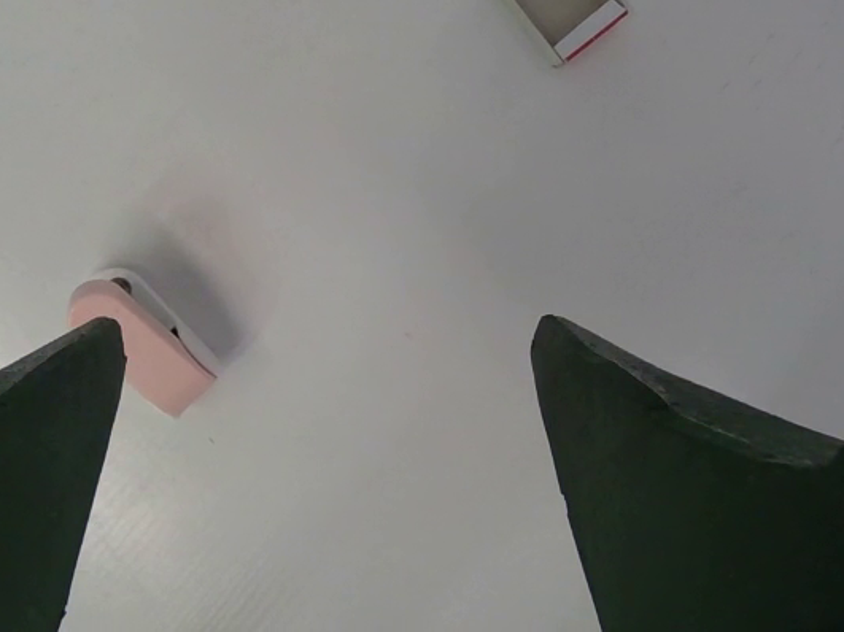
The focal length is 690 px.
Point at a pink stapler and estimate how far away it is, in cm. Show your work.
Pixel: (172, 362)
Edge pixels: (85, 283), (199, 396)
Span in pixels = √((199 - 85)² + (396 - 283)²) = 161 px
Real span ≈ 6.1 cm
Distance from the camera = focal length · real span / span in pixels = 690 · 6.1 / 161 = 26.1 cm
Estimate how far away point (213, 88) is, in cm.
28.7
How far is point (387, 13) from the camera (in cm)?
29.3
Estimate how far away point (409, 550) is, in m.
0.303
